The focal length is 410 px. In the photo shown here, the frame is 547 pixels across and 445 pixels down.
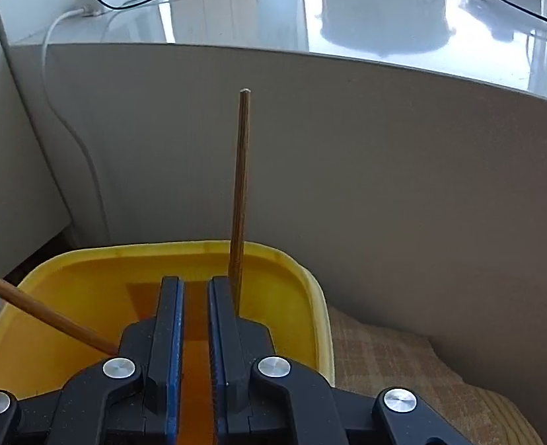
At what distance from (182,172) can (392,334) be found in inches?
9.42

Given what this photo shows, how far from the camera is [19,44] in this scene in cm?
40.4

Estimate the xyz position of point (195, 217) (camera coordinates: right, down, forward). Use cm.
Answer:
(-7.7, -0.4, 40.2)

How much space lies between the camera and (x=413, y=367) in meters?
0.285

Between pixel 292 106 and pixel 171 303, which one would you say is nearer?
pixel 171 303

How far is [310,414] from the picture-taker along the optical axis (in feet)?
0.226

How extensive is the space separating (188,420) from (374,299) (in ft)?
0.583

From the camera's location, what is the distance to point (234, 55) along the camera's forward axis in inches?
10.54

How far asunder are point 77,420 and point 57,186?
595 millimetres

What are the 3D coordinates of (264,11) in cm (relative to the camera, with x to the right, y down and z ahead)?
(-0.2, -20.0, 35.3)

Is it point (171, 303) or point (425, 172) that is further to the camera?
point (425, 172)

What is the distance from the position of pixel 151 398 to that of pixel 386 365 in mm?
248

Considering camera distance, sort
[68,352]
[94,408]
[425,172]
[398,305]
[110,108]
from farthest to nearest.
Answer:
[110,108]
[398,305]
[425,172]
[68,352]
[94,408]

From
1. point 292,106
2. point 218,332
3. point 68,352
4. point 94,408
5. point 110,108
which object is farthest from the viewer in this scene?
point 110,108

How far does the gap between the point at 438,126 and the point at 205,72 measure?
174 millimetres

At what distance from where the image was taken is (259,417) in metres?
0.073

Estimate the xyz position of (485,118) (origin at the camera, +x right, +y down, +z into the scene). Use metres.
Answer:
(0.124, -0.055, 0.206)

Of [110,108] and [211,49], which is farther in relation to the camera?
[110,108]

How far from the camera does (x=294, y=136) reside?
283mm

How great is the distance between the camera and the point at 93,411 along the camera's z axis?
0.207ft

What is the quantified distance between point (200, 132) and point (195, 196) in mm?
75

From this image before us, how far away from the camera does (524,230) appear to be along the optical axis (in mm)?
228

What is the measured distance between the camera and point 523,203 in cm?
21.9
